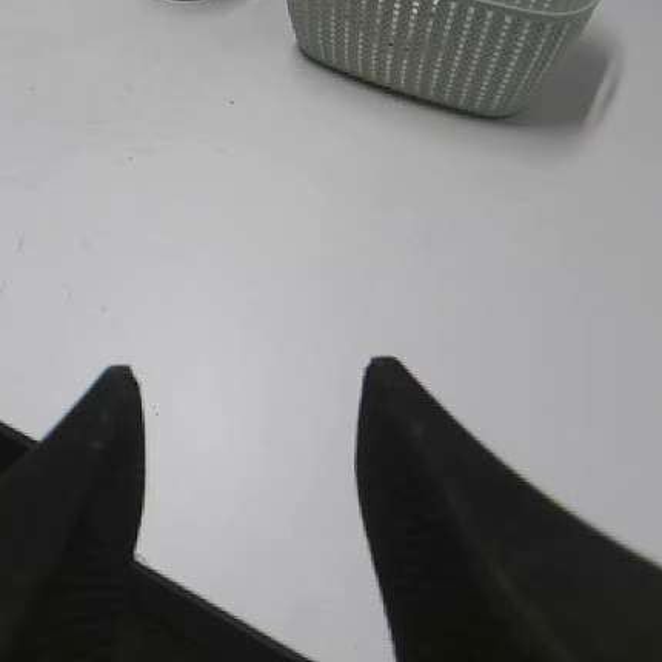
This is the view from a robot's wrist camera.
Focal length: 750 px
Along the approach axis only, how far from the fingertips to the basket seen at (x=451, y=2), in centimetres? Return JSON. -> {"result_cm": 37.7}
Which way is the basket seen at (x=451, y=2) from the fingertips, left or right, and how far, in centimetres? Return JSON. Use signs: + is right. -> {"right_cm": 12.5}
